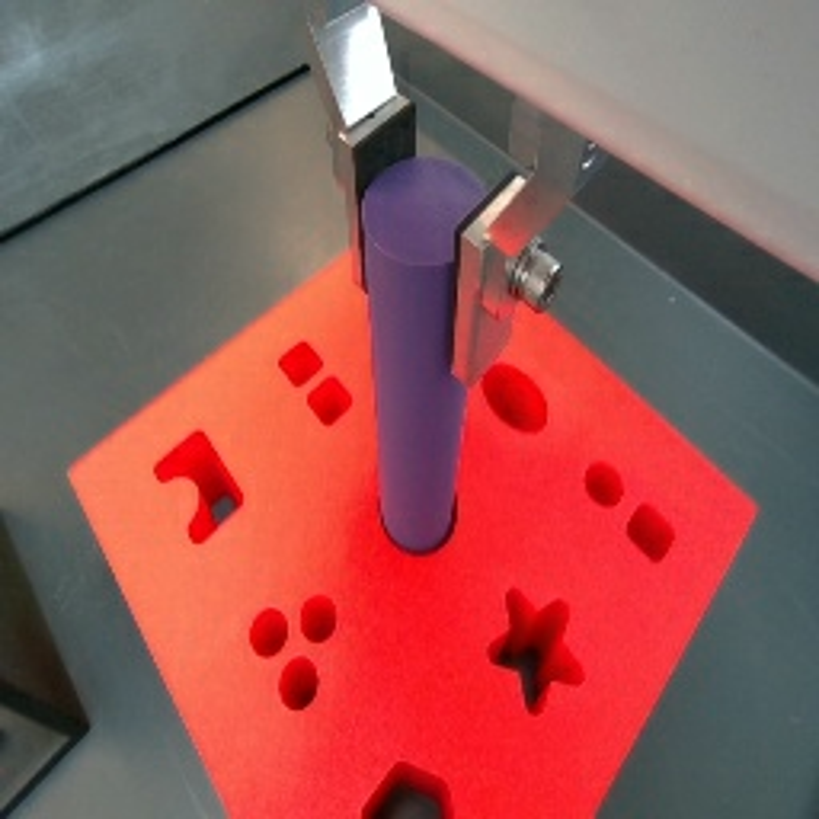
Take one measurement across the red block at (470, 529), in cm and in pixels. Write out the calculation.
Actual span ≈ 22.9 cm
Edge pixels: (196, 745), (637, 399)
Apparent span = sqrt((637 - 196)^2 + (745 - 399)^2) = 561 px
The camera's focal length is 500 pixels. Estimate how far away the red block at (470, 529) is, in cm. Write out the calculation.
Distance = focal length * actual span / apparent span = 500 * 22.9 / 561 = 20.4 cm
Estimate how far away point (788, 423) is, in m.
0.310
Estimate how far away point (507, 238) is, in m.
0.112
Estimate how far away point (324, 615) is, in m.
0.215
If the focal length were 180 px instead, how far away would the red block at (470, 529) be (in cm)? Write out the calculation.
Distance = focal length * actual span / apparent span = 180 * 22.9 / 561 = 7.3 cm
